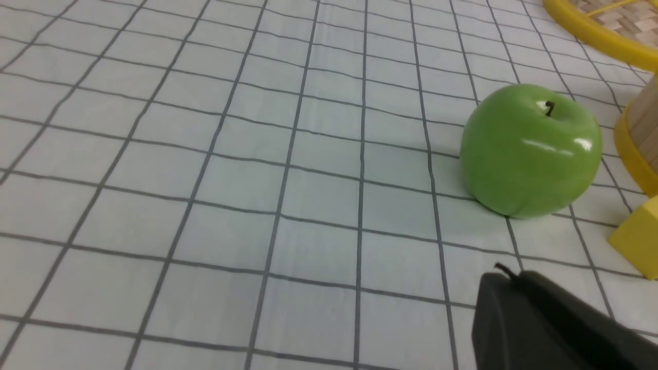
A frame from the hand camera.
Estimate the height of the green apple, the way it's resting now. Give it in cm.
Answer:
6.9 cm
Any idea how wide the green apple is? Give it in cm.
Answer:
7.9 cm
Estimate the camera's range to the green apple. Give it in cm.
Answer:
26.0 cm
